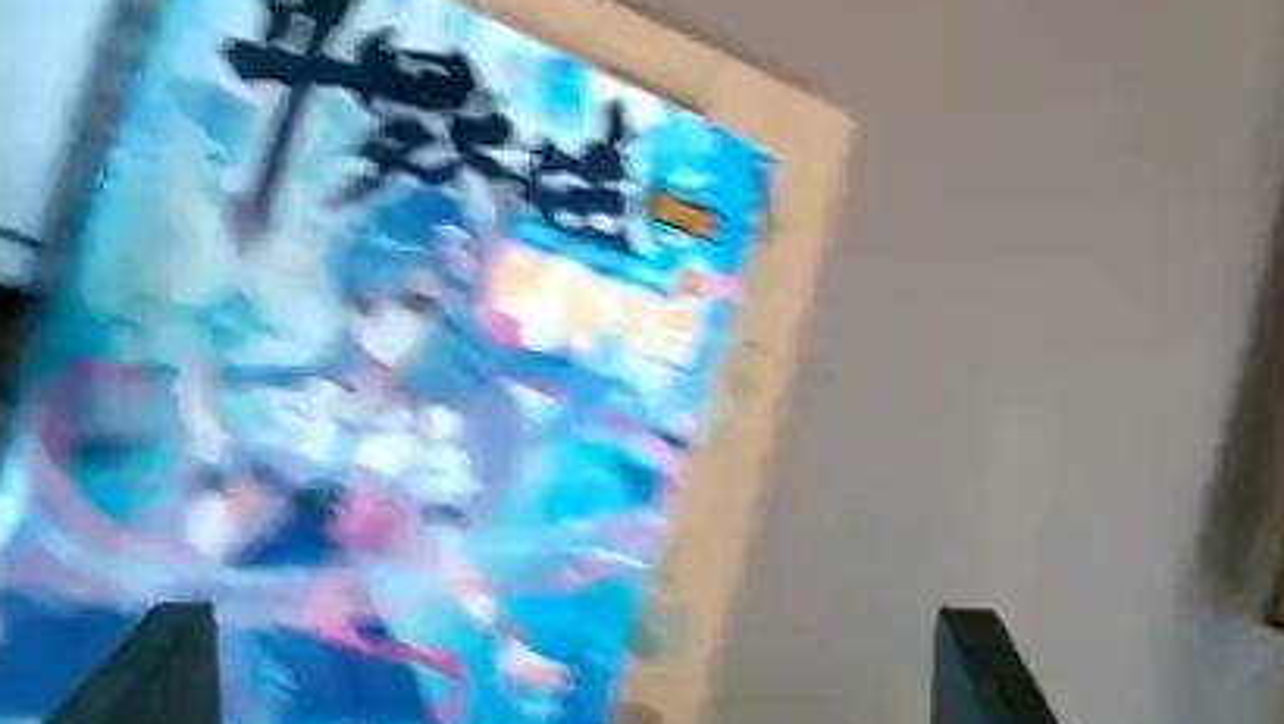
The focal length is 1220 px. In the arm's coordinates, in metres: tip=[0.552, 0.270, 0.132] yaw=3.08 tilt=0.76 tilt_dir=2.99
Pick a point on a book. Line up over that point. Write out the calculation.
Book: pixel (342, 481)
Where the gripper would land: (264, 440)
Error right in the picture: about 0.015 m
Error up in the picture: about -0.012 m
Picture right, in the arm's axes = (cos(yaw), sin(yaw)) = (cos(3.08), sin(3.08)) = (-0.998, 0.062)
Picture up, in the arm's axes = (-sin(yaw), cos(yaw)) = (-0.062, -0.998)
Move = error right * picture right + error up * picture up = 0.015 * (-0.998, 0.062) + (-0.012) * (-0.062, -0.998) = (-0.014, 0.013) m
Goal = tip + move = (0.552, 0.270) + (-0.014, 0.013) = (0.538, 0.283) m
Length of the move = sqrt((-0.014)^2 + 0.013^2) = 0.019 m
Lined up already (within 0.02 m)? 0.019 < 0.02, so yes
